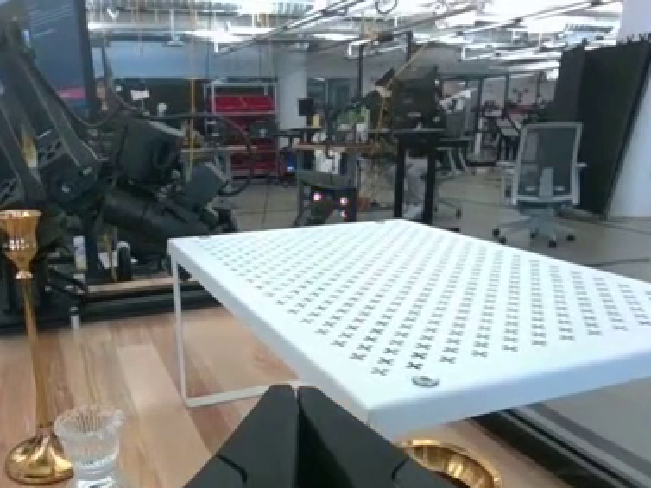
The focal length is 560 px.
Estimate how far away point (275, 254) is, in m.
0.411
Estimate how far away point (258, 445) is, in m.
0.076
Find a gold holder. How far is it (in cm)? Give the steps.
Location: (37, 464)
Edges: (24, 211), (39, 483)
Apparent size = √((39 - 24)² + (483 - 211)²) = 272 px
Real size ≈ 19.4 cm
Distance from the camera = focal length × real size / apparent size = 560 × 19.4 / 272 = 39.9 cm
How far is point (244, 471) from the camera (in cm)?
6.9
